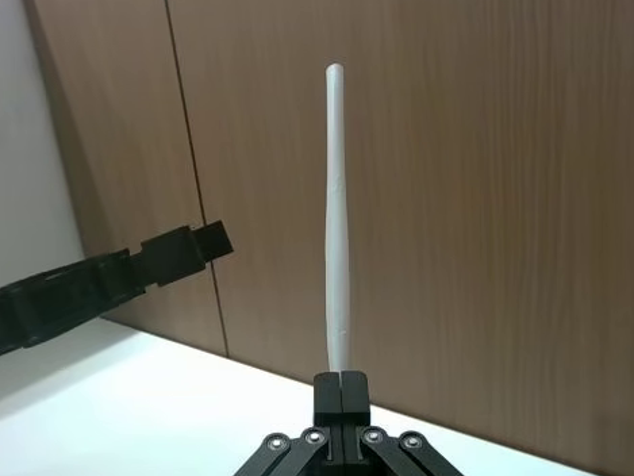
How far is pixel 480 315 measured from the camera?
0.482m

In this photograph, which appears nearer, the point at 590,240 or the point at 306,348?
the point at 590,240

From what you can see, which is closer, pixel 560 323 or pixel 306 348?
pixel 560 323

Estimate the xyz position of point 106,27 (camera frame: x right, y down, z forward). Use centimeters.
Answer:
(-28.5, -28.3, 71.8)

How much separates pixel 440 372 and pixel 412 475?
0.414 m

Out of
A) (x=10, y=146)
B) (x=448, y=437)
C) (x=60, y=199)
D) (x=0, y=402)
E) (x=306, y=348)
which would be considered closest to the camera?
(x=448, y=437)

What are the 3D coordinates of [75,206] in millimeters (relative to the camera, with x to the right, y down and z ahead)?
(-425, -55, 923)

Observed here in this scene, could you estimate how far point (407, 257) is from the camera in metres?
0.515

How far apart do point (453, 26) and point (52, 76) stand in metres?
0.680

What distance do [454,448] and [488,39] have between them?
1.201 feet

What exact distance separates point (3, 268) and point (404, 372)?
678mm

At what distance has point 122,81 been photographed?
729 mm

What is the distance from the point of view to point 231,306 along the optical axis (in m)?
0.715

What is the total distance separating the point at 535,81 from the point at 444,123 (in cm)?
8.0

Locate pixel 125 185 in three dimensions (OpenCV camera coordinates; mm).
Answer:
(-291, -78, 801)

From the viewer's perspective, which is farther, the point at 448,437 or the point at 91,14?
the point at 91,14

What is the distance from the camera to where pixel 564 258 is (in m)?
0.422

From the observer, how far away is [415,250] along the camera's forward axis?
1.661 ft

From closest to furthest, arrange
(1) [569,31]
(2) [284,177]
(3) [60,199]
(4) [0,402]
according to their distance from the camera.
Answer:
1. (1) [569,31]
2. (2) [284,177]
3. (4) [0,402]
4. (3) [60,199]

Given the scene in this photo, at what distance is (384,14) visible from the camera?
46.1cm

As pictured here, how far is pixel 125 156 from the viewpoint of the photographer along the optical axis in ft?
2.553

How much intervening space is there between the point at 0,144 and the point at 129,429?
20.37 inches

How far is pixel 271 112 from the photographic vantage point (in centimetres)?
57.4
